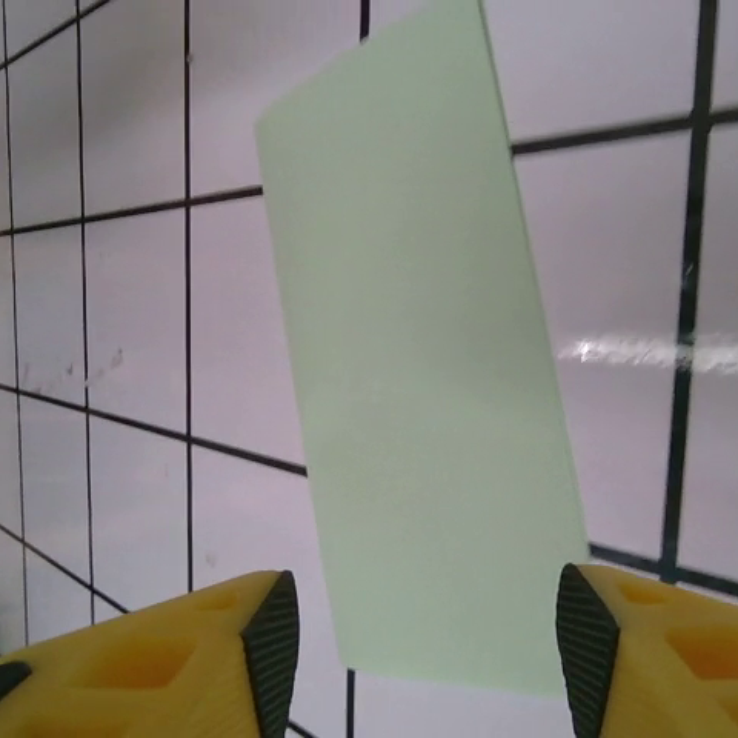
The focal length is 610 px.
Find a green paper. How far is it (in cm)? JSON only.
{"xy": [437, 438], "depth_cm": 17.8}
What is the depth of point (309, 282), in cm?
20.8
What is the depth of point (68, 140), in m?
0.317
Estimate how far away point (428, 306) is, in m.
0.177
